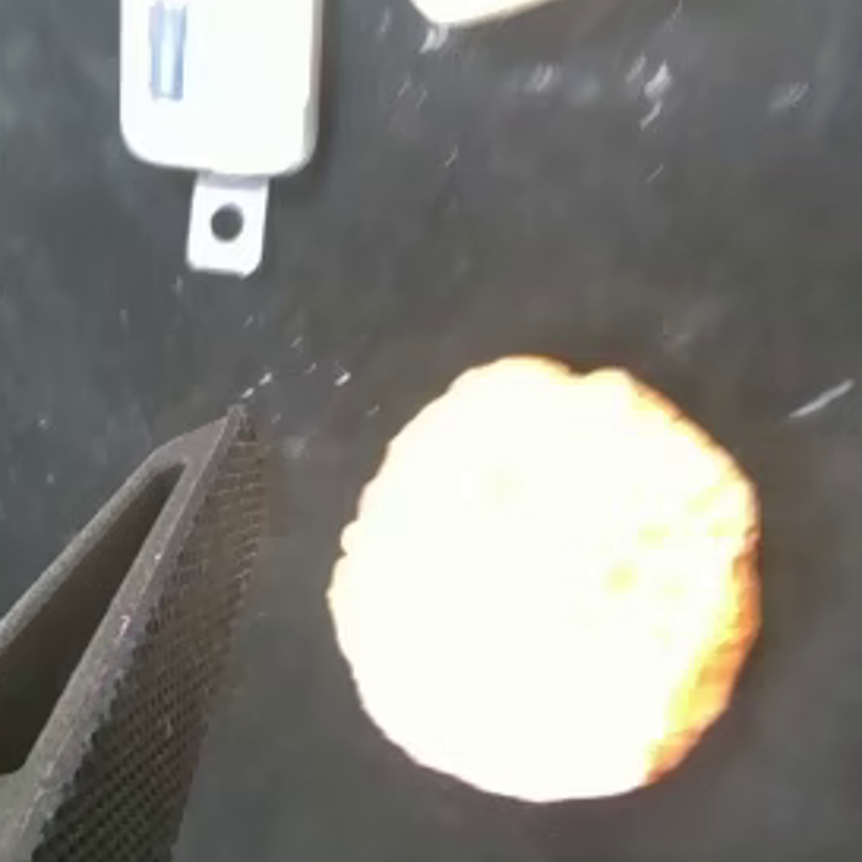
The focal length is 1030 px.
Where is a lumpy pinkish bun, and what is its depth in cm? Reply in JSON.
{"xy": [547, 576], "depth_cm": 17.0}
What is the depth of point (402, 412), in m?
0.211
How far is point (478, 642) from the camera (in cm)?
17.9
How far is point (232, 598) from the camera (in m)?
0.115
